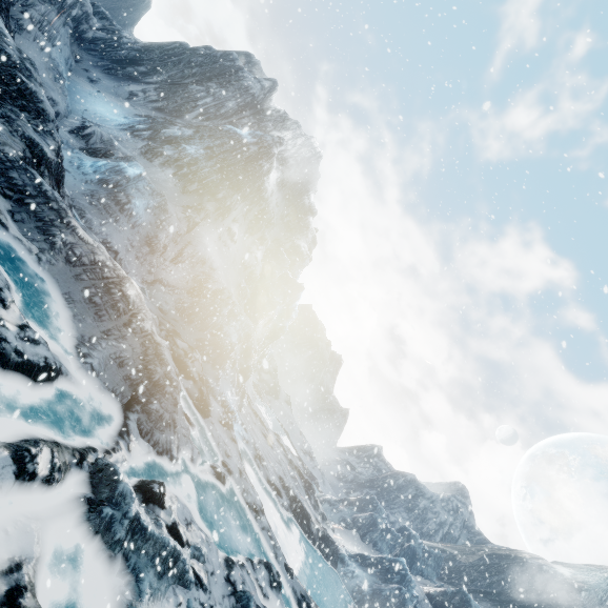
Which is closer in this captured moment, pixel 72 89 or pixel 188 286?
pixel 188 286

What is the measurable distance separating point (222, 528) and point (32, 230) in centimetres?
1381

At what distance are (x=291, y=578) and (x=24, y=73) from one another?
88.6 feet

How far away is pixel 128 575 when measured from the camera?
24.7 ft

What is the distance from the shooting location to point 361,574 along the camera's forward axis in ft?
111

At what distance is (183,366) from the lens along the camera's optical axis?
67.9 feet

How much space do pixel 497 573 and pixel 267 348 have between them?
47.7 metres

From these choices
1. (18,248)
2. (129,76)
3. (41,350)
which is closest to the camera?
(41,350)

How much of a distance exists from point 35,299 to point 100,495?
6.73m

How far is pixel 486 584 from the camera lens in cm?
4762

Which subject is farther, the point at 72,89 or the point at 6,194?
the point at 72,89

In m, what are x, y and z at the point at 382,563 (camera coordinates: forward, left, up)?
(36.25, -8.54, -28.18)

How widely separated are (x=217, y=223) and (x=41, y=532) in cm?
3355

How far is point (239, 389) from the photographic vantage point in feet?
99.3

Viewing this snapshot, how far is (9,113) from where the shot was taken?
534 inches

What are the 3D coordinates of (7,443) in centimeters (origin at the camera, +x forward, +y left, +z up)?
(658, 563, -265)

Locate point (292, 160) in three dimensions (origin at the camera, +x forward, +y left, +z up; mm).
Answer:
(50173, 1598, 21346)

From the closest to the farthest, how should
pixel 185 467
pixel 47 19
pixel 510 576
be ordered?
pixel 185 467, pixel 47 19, pixel 510 576

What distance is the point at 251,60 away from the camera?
1950 inches

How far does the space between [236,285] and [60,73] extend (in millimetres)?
23135

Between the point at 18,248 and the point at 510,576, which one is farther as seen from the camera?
the point at 510,576

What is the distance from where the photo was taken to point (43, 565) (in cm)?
605

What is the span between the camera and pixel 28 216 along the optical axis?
12.6 meters
